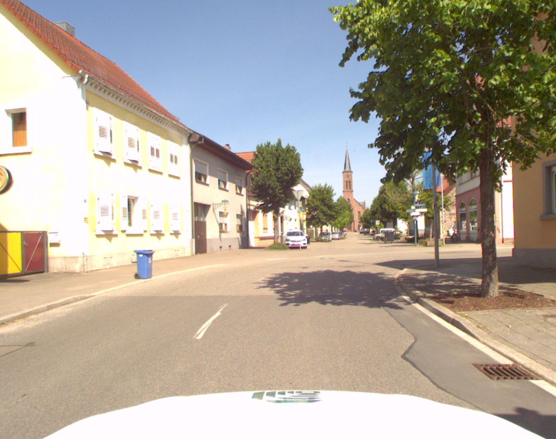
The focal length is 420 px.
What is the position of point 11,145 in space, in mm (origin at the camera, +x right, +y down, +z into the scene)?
(-10325, -2824, 16448)

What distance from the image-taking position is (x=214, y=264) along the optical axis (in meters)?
18.5

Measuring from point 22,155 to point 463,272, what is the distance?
15824 millimetres

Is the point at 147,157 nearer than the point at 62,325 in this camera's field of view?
No

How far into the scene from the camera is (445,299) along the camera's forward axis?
315 inches

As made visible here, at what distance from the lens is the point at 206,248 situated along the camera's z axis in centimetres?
2783

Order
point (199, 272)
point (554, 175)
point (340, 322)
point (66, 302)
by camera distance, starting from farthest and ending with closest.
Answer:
point (199, 272) > point (554, 175) > point (66, 302) > point (340, 322)

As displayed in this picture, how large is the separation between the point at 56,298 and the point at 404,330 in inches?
295

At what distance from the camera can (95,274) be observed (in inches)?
584

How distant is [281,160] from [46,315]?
23.9 m

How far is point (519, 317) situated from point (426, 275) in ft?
18.6

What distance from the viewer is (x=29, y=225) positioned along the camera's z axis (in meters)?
15.7

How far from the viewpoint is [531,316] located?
621cm

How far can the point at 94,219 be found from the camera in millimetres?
16240

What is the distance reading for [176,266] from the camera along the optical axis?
17.2 metres

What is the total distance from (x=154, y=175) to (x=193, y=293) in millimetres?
11815

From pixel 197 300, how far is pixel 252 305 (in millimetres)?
1489

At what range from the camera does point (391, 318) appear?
702 cm

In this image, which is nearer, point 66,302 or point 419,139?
point 419,139

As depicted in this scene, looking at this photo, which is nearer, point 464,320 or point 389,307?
point 464,320

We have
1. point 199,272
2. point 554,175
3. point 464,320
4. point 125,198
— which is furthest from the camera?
point 125,198

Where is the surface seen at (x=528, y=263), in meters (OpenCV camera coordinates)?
(7.78, 1.35, 13.00)

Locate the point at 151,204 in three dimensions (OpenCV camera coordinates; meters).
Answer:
(-6.15, -0.67, 20.49)
